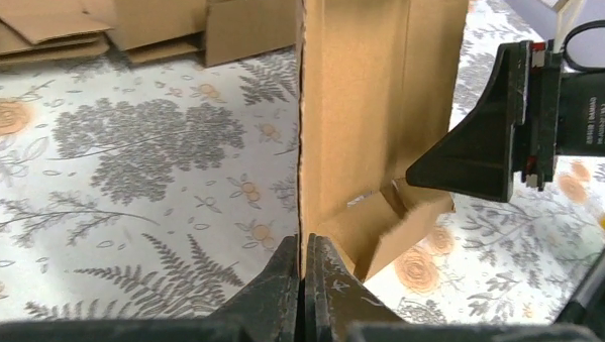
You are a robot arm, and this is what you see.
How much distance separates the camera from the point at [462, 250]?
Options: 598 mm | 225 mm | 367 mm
367 mm
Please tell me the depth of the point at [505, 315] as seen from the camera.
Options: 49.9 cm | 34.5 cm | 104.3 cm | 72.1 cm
34.5 cm
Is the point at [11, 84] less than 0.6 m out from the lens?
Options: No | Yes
Yes
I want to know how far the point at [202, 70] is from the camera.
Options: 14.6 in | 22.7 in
14.6 in
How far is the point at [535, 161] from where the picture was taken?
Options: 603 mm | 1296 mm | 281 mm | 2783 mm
281 mm
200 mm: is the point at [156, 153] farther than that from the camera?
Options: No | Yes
Yes
